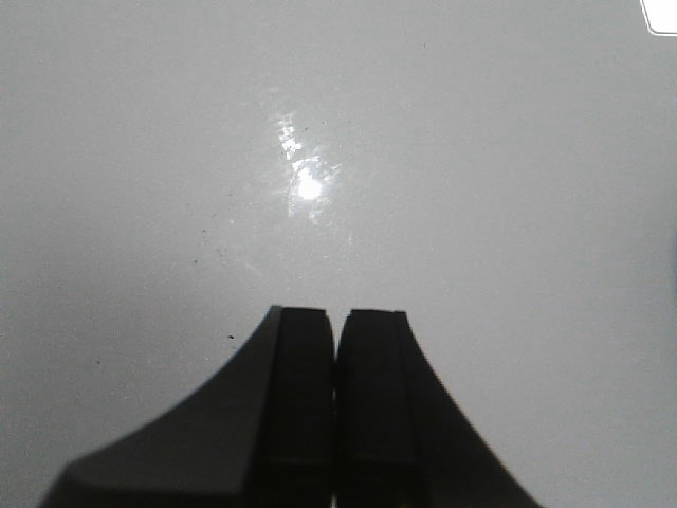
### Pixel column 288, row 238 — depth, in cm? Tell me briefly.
32.5 cm.

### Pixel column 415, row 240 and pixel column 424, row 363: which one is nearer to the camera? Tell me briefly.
Should be pixel column 424, row 363.

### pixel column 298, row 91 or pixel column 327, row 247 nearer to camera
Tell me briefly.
Pixel column 327, row 247 is closer to the camera.

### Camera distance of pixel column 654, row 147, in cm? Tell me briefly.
Roughly 35.3 cm from the viewpoint.

